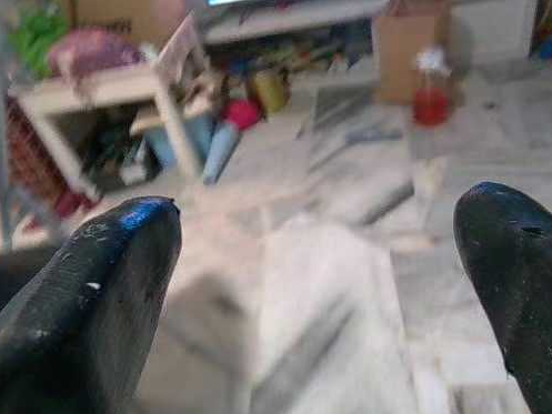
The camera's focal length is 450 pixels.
- Distance of the spot at pixel (x=324, y=341) from the lens? Tell me briefly.
- About 37.7 in from the camera.
- What's the depth of the spot at pixel (x=395, y=331) in this frame? Tell me briefly.
- Roughly 36.9 in from the viewpoint.
- How far away does the spot at pixel (x=321, y=304) sit from the point where this was shot? Answer in a sentence.
- The camera is 40.5 in from the spot at pixel (x=321, y=304).
- Say the depth of the spot at pixel (x=341, y=278). Answer in a sentence.
- The depth is 42.1 in.
- Where along the depth axis is the spot at pixel (x=229, y=303), counting from the camera? Answer in a sentence.
- The depth is 42.8 in.
